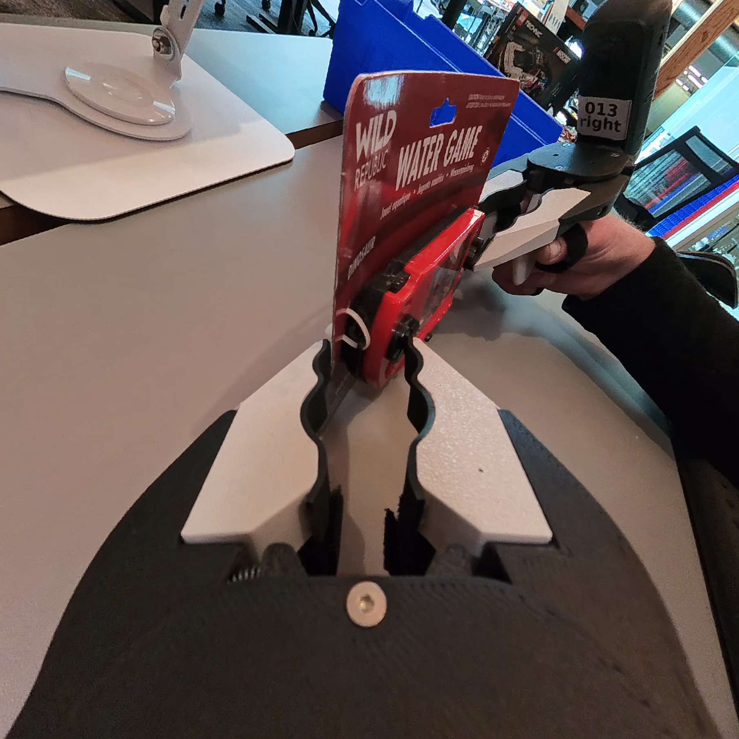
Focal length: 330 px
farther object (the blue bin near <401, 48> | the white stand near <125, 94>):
The blue bin
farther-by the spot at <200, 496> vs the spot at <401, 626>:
2.3 centimetres
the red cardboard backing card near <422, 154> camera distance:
13.4 centimetres
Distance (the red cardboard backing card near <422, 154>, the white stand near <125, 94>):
23.9 centimetres
